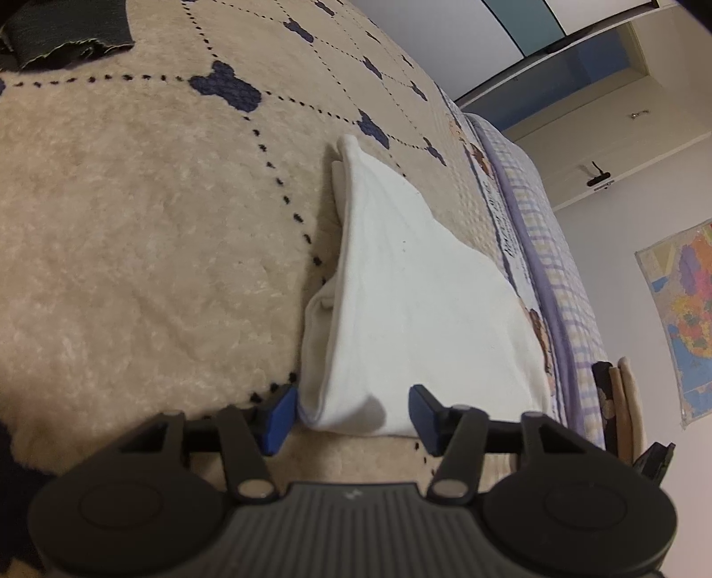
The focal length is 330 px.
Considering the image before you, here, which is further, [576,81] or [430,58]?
[576,81]

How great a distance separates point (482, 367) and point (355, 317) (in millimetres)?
164

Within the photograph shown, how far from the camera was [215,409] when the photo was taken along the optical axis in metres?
0.125

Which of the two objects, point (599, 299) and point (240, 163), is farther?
point (599, 299)

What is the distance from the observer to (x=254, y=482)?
62 millimetres

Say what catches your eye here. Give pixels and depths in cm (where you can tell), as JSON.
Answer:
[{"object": "folded white garment", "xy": [413, 306], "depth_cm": 23.2}, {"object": "cream fleece blanket", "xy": [133, 248], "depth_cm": 11.9}, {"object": "map", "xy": [685, 329]}]

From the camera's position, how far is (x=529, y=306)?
57.7 cm

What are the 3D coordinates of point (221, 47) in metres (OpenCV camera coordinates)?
(-0.118, -0.240, 0.210)

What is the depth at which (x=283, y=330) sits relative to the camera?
16.5cm

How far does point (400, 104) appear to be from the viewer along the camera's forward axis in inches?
20.43

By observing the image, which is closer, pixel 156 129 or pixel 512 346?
pixel 156 129

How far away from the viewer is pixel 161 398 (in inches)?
4.32

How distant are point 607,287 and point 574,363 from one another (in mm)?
1346

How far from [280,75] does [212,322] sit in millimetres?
266

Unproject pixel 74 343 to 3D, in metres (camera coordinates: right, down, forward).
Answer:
(-0.102, 0.011, 0.090)

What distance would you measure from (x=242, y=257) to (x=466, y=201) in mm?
470

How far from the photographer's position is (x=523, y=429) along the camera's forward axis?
0.272 feet

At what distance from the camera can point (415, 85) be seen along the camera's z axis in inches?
26.71
